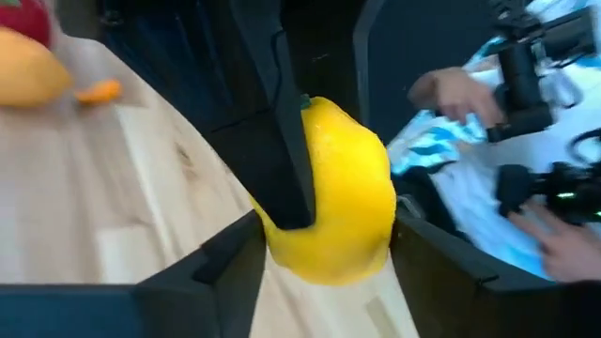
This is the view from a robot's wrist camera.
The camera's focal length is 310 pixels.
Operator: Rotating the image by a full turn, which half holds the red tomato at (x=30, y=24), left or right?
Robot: Left
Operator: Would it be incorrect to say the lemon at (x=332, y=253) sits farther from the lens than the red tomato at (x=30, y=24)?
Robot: Yes
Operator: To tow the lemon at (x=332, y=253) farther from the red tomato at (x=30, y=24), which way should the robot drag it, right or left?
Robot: Right
